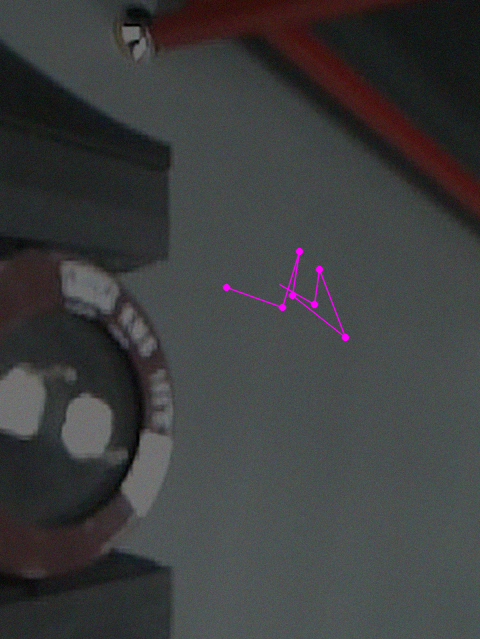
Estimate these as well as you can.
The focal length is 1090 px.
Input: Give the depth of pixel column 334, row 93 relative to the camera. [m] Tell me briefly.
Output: It's 1.83 m away.
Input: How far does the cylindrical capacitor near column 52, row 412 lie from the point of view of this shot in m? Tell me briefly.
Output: Approximately 0.10 m.
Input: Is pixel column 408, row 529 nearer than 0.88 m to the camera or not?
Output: No
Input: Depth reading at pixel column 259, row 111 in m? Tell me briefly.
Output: Close to 1.84 m.
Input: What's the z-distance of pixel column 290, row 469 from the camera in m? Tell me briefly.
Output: Around 1.85 m.
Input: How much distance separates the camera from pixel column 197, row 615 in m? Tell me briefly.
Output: 1.67 m from the camera.
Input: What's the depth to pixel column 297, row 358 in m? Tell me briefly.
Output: 1.88 m from the camera.
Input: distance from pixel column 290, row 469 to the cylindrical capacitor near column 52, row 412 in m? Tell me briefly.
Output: ~1.77 m
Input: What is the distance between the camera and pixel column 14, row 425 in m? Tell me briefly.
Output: Around 0.10 m.
